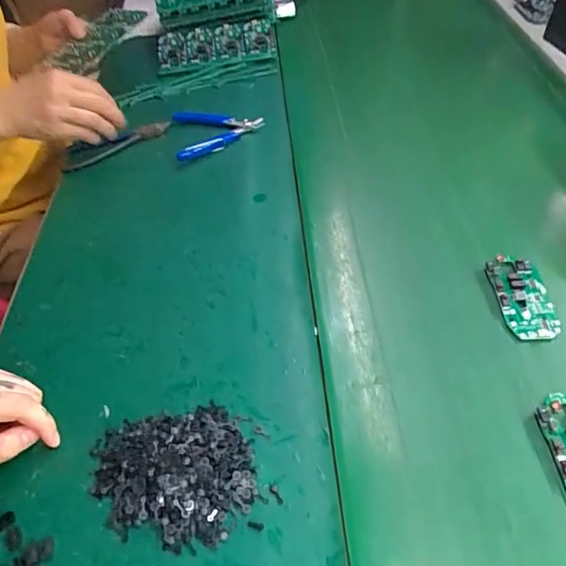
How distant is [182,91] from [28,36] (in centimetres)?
28.8

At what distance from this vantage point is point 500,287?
46.3 cm

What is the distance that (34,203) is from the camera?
2.649ft

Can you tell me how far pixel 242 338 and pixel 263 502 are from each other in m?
0.146

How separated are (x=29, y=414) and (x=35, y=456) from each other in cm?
4.1

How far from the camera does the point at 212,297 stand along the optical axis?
483 mm

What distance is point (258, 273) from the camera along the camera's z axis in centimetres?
50.3

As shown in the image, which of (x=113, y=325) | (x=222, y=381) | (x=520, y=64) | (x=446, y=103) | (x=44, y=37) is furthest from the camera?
(x=446, y=103)

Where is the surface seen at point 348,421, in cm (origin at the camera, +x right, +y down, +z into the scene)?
(5.3, 11.1, 39.8)

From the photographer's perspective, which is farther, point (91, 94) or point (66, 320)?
point (91, 94)

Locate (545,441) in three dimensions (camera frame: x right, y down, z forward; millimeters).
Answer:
(195, 117, 369)

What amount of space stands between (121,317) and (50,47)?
0.537 meters

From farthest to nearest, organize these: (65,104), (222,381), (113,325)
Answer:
(65,104) → (113,325) → (222,381)

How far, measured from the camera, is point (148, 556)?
1.094 ft

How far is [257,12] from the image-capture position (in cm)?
84.8

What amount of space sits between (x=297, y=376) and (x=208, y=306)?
0.117 meters

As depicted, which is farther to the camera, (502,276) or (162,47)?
(162,47)

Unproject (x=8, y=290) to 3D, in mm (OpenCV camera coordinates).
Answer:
(-468, 13, 847)

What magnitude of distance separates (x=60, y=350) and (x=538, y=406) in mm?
412

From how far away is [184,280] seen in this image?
1.659 ft

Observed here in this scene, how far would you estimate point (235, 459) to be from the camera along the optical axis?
366mm

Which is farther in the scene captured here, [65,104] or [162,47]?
[162,47]

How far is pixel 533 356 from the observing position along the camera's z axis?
0.418 meters
